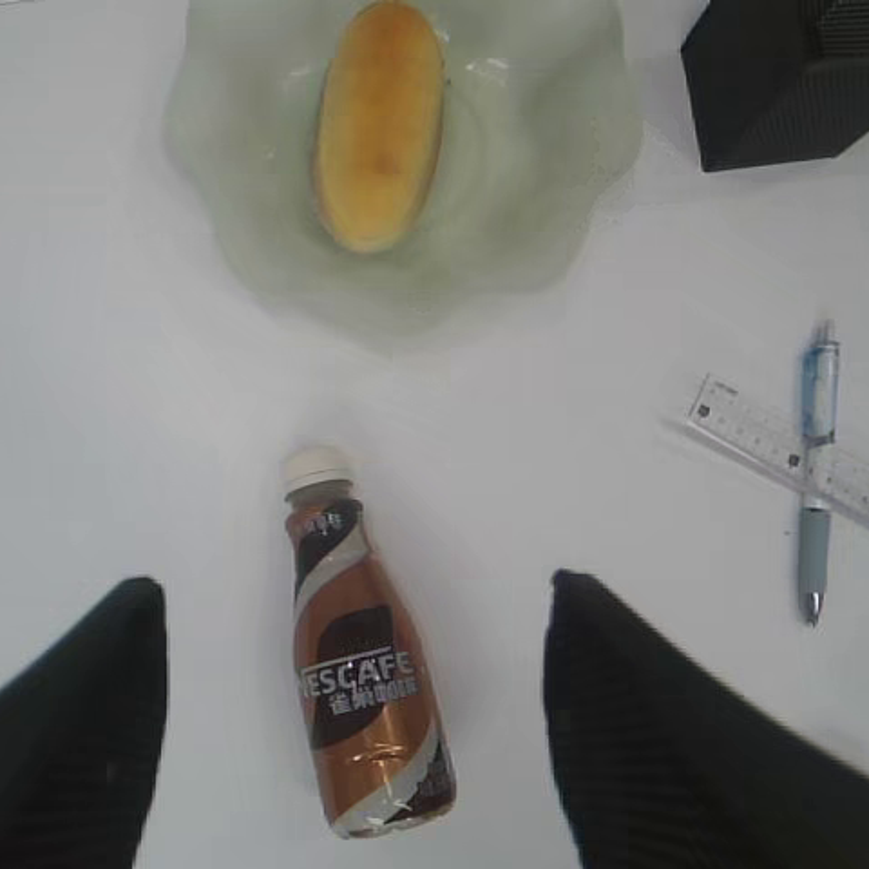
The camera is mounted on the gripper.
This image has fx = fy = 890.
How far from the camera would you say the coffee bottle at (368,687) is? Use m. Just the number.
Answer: 0.370
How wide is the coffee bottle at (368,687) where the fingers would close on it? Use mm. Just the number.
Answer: 55
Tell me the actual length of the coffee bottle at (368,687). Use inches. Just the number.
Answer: 6.5
